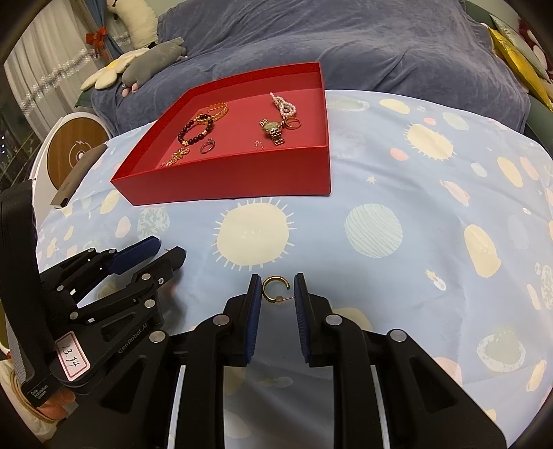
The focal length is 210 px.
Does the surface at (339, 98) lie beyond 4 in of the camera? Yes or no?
Yes.
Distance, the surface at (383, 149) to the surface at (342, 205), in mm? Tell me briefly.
As the crow flies, the surface at (383, 149) to the surface at (342, 205) is 88 mm.
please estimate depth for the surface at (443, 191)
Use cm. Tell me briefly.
The surface at (443, 191) appears at a camera distance of 15 cm.
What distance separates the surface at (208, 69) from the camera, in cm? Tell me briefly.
The estimated depth of the surface at (208, 69) from the camera is 65 cm.
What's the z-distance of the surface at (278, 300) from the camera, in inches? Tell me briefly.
Relative to the camera, the surface at (278, 300) sits at a depth of 5 in.
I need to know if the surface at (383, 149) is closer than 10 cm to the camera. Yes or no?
No.
